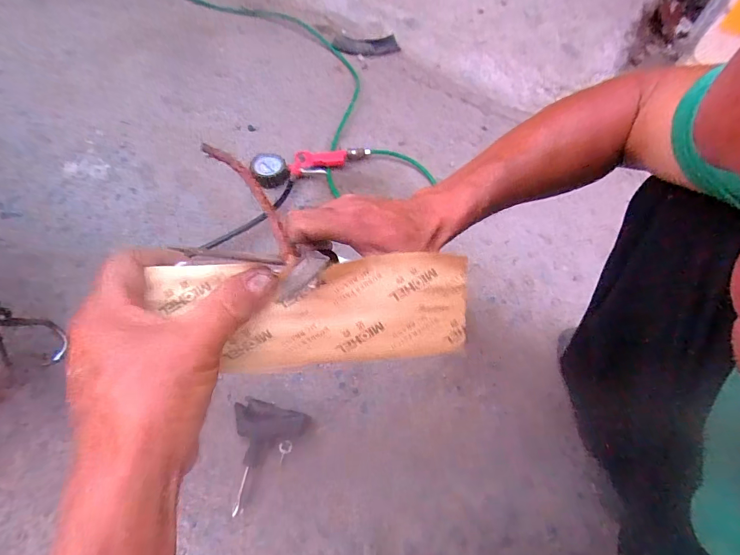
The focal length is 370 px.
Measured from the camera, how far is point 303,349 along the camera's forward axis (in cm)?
22.9

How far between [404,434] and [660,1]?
4.540ft

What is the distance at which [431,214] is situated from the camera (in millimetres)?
305

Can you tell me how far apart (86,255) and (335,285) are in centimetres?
65.9

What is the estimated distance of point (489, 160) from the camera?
1.081ft

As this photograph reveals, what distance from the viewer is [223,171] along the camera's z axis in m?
0.77

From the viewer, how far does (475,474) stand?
56.7 cm

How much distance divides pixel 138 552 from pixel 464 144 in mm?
850

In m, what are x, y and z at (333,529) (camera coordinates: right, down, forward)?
(-0.051, 0.349, 0.512)

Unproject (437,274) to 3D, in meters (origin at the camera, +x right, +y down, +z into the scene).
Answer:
(0.042, -0.002, 0.230)

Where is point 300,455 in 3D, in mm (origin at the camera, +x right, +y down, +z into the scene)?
(-103, 262, 545)

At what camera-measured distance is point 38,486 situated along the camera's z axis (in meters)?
0.52

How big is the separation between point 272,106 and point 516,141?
27.99 inches

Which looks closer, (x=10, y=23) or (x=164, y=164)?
(x=164, y=164)

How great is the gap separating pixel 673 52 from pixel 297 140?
1.10 meters

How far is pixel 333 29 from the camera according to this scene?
3.270ft

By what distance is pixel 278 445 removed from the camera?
543mm

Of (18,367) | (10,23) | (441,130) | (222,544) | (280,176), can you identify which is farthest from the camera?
(10,23)

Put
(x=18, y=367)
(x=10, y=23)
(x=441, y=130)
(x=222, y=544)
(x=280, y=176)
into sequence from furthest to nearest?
(x=10, y=23)
(x=441, y=130)
(x=280, y=176)
(x=18, y=367)
(x=222, y=544)

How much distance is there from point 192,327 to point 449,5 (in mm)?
1077

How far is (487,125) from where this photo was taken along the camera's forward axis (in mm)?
877

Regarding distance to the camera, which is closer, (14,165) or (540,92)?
(14,165)

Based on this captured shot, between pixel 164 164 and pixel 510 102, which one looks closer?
pixel 164 164
